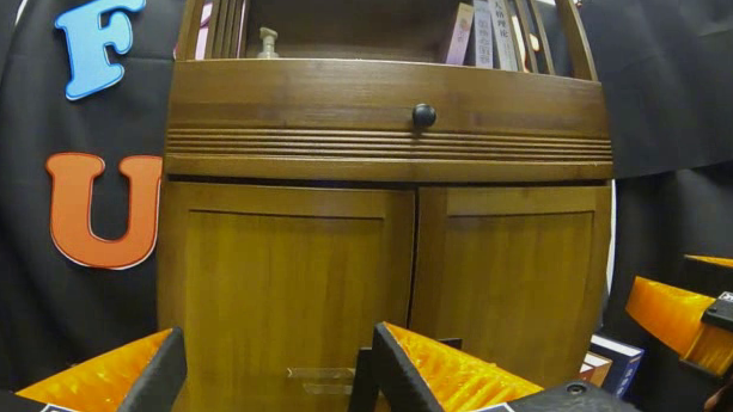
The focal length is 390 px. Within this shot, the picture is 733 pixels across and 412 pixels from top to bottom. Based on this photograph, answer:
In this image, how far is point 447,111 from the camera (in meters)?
0.41

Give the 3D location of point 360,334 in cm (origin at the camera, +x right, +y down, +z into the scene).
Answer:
(-0.1, 15.8, 39.6)

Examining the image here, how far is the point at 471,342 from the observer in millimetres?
422

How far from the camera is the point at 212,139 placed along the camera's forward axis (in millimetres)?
367

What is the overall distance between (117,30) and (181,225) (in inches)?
29.95

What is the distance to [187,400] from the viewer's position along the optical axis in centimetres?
37.0

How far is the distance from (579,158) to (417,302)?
10.84 inches

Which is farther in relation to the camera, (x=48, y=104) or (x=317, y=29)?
(x=317, y=29)

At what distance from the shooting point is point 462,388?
0.343ft

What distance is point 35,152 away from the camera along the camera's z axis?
0.62 meters

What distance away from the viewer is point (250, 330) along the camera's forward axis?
1.232 feet

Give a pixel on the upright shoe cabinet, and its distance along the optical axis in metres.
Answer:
(289,276), 0.380 metres

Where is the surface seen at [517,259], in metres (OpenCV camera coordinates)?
(0.175, 0.074, 0.422)

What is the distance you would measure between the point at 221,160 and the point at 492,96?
31.8 centimetres

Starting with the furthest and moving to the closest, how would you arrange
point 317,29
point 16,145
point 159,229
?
point 317,29, point 16,145, point 159,229

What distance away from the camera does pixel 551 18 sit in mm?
1152

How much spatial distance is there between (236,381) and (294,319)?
0.372 feet
